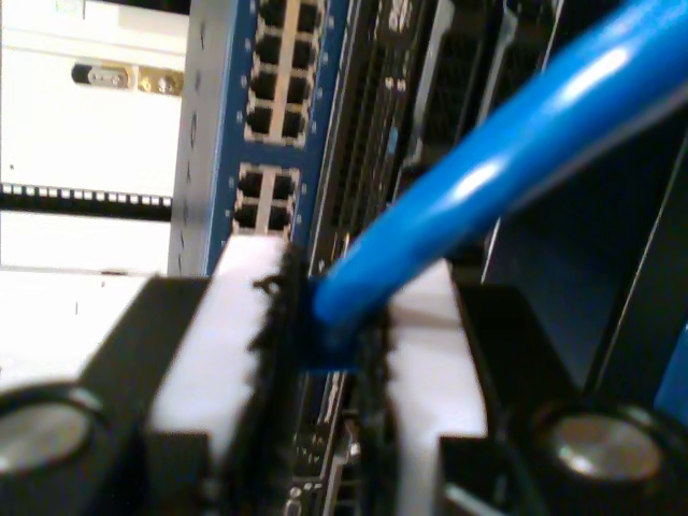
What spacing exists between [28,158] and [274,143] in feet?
7.343

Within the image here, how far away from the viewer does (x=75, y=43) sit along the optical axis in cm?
218.3

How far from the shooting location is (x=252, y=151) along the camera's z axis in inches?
10.76

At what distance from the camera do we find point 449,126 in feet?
0.898

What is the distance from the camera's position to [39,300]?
2712 mm

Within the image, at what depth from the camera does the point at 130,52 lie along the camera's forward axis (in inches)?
88.02

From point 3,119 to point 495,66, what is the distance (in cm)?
228.9

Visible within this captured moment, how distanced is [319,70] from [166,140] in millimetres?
2199

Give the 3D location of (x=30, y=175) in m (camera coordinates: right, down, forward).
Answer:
(-1.092, -0.271, 2.245)

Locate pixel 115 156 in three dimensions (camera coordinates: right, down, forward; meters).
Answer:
(-0.823, -0.346, 2.296)

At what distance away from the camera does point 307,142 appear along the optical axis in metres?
0.277

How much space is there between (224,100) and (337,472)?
233 mm

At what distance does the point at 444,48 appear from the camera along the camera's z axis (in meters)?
0.260

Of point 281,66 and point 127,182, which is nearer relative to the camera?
point 281,66

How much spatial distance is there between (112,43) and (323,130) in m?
2.191

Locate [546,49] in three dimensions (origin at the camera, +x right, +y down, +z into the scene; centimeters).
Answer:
(7.9, -8.4, 26.8)

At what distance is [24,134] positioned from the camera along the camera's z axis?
7.228 feet

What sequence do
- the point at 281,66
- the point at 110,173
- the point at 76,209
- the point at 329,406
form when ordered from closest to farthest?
the point at 281,66 < the point at 329,406 < the point at 76,209 < the point at 110,173

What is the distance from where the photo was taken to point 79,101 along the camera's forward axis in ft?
7.307

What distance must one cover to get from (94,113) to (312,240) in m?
2.191

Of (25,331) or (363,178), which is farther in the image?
(25,331)

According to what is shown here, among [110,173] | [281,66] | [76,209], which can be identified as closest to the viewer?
[281,66]
